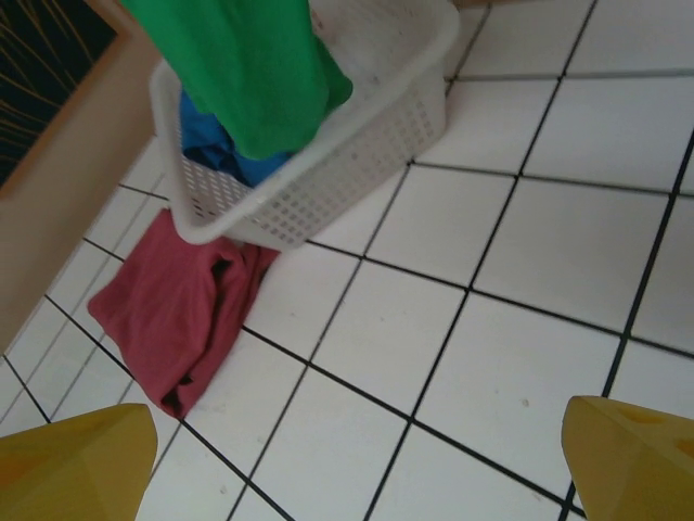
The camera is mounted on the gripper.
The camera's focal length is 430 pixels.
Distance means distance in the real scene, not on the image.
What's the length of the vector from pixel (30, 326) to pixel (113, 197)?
around 0.223 metres
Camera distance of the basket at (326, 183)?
around 0.344 metres
